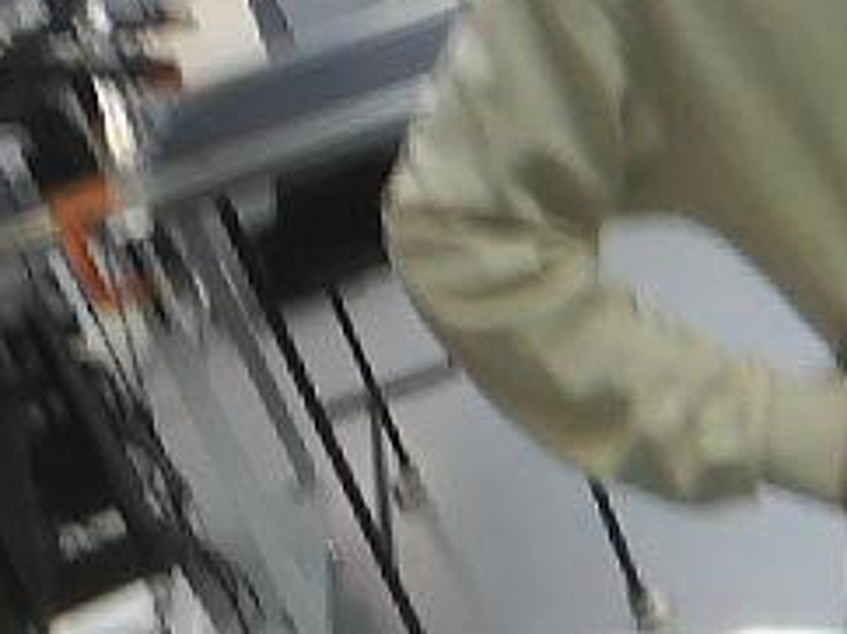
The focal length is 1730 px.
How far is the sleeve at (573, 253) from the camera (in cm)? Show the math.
Physical size ~ 28.5 cm
Edges: (448, 54), (727, 499)
Size in the image = sqrt((727 - 448)**2 + (499 - 54)**2) = 525 px
Depth = focal length * physical size / size in the image = 1730 * 28.5 / 525 = 93.9 cm
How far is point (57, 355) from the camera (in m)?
2.272
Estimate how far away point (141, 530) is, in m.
2.327
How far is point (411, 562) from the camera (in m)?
3.390
